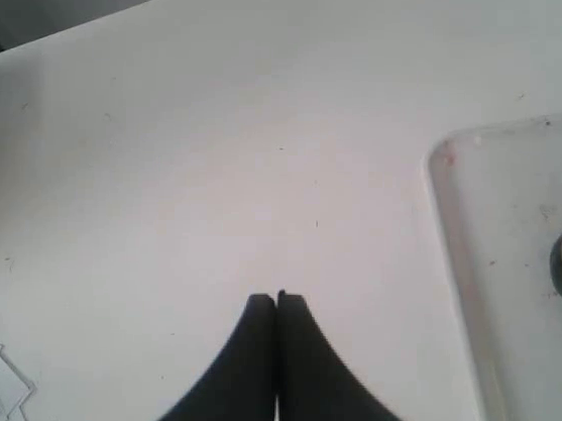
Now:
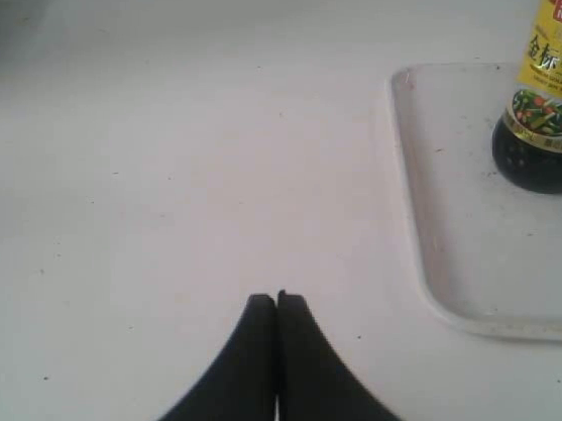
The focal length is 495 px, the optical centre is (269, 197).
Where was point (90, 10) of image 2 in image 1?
[85, 82]
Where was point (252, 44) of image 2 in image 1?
[267, 112]
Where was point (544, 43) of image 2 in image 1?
out of view
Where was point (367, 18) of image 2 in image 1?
[386, 44]
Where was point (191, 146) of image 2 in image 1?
[237, 287]
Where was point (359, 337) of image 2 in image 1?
out of view
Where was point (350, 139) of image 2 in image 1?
[396, 255]
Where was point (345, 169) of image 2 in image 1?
[398, 302]
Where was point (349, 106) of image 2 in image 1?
[387, 201]
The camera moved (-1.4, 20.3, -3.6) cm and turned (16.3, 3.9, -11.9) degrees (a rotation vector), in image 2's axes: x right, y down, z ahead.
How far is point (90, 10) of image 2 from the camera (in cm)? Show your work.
Same point in image 1: (85, 82)
Lens distortion: small
With the camera's turn undone = (85, 82) rotated by (-16.3, -3.9, 11.9) degrees = (66, 184)
Shift in y = 184 - 10 = 174 px
Pixels from centre = 184 - 197 = -13 px
Depth = (focal length × move down - pixels from centre × move ahead) / shift = (495 × 20.3 - (-13) × (-3.6)) / 174 = (10048.5 - 46.8) / 174 = 10001.7 / 174 = 57.5 cm
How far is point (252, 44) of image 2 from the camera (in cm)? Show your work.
Same point in image 1: (267, 112)
Lens distortion: small
With the camera's turn undone = (267, 112) rotated by (-16.3, -3.9, 11.9) degrees = (236, 251)
Shift in y = 251 - 44 = 207 px
Pixels from centre = 251 - 197 = 54 px
Depth = (focal length × move down - pixels from centre × move ahead) / shift = (495 × 20.3 - 54 × (-3.6)) / 207 = (10048.5 - (-194.4)) / 207 = 10242.9 / 207 = 49.5 cm
